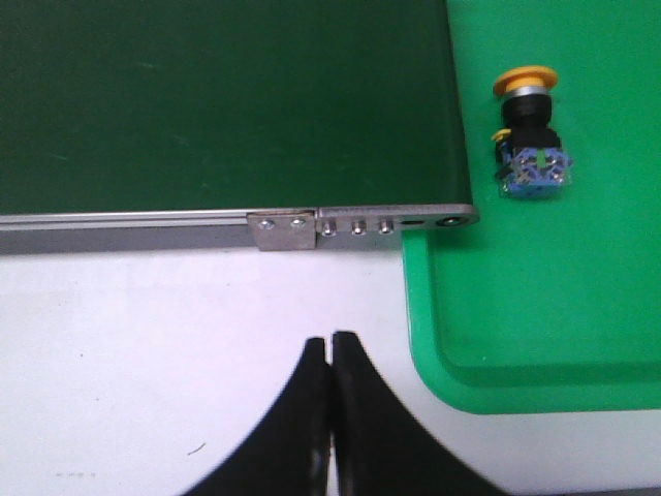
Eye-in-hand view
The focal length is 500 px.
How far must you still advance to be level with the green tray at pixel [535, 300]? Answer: 16.3 cm
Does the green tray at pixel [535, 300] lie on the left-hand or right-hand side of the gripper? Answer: right
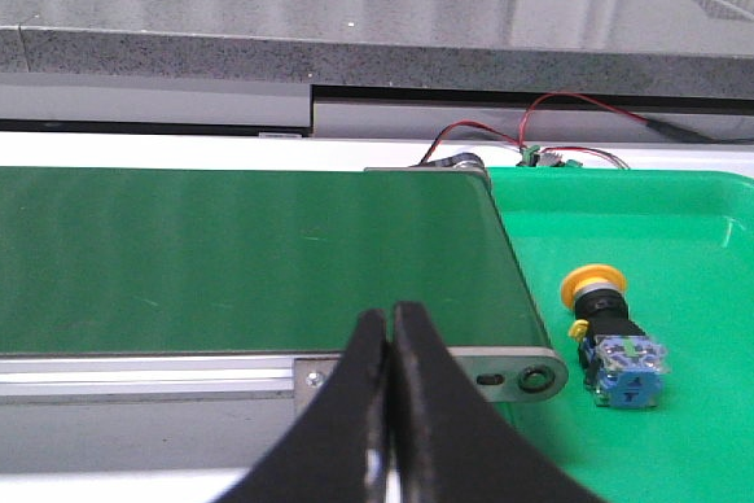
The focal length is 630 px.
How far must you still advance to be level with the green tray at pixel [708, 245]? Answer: 28.2 cm
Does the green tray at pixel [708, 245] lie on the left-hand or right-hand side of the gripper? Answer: right
